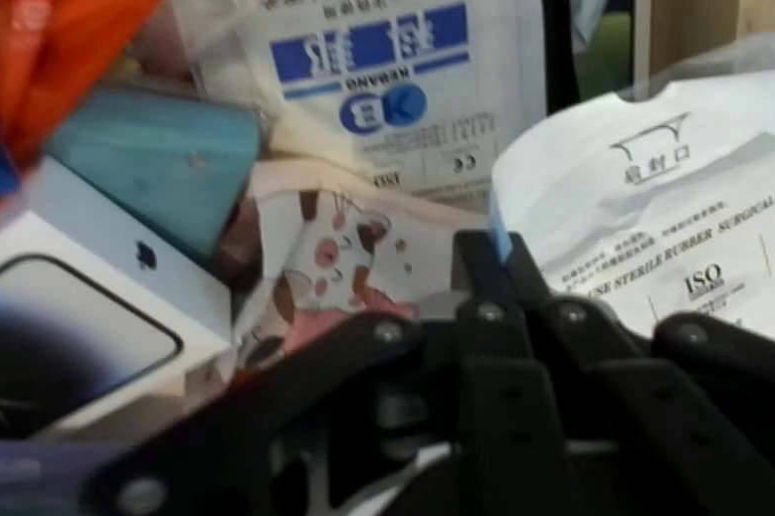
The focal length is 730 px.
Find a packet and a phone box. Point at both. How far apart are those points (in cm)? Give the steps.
Packet: at (359, 16), depth ~ 26.5 cm
Phone box: at (63, 314), depth ~ 26.0 cm
Difference across the image ~ 15.1 cm
Depth difference = 26.5 - 26.0 = 0.5 cm
Total distance = sqrt(difference across the image**2 + depth difference**2) = sqrt(15.1**2 + 0.5**2) = 15.1 cm
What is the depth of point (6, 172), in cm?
21.7
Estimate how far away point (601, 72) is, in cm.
34.9
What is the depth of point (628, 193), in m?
0.167
